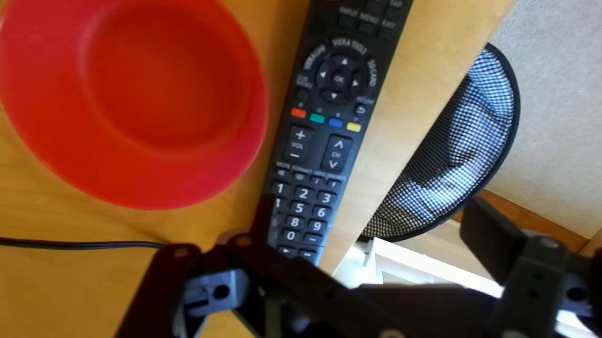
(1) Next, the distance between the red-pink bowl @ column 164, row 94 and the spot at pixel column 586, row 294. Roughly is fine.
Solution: 21 cm
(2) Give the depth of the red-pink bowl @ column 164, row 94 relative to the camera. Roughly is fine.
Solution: 20 cm
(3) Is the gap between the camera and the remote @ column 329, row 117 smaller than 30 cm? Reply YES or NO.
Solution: YES
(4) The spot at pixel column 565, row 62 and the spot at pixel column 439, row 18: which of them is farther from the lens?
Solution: The spot at pixel column 565, row 62
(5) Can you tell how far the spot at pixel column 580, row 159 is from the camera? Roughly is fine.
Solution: 109 cm
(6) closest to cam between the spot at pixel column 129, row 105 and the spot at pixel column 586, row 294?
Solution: The spot at pixel column 586, row 294
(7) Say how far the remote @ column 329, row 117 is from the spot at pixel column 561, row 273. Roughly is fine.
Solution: 13 cm
